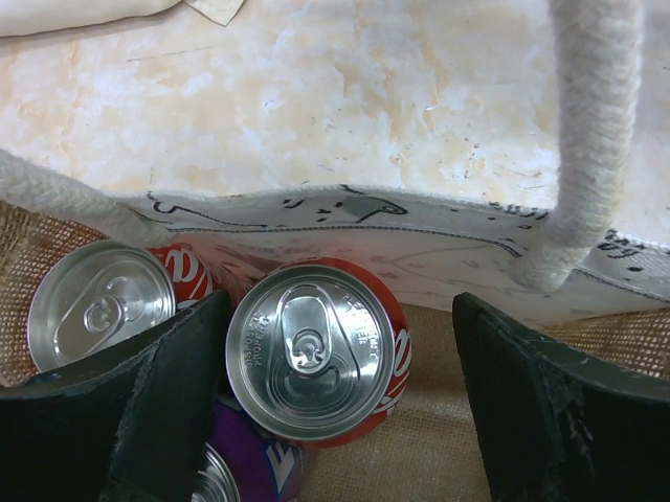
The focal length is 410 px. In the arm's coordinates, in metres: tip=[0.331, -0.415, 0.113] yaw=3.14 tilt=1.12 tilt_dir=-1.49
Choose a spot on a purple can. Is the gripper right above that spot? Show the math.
Purple can: at (268, 468)
Spot straight below the gripper: (342, 304)
Gap right in the picture ≈ -0.025 m
Gap up in the picture ≈ -0.056 m
Picture right, in the arm's axes = (cos(yaw), sin(yaw)) = (cos(3.14), sin(3.14)) = (-1.000, 0.002)
Picture up, in the arm's axes = (-sin(yaw), cos(yaw)) = (-0.002, -1.000)
Move = gap right · picture right + gap up · picture up = -0.025 · (-1.000, 0.002) + (-0.056) · (-0.002, -1.000) = (0.025, 0.056) m
Target = tip + move = (0.331, -0.415) + (0.025, 0.056) = (0.356, -0.359) m
Length of the move = √(0.025² + 0.056²) = 0.061 m
Lined up (within 0.02 m)? 0.061 ≥ 0.02, so no
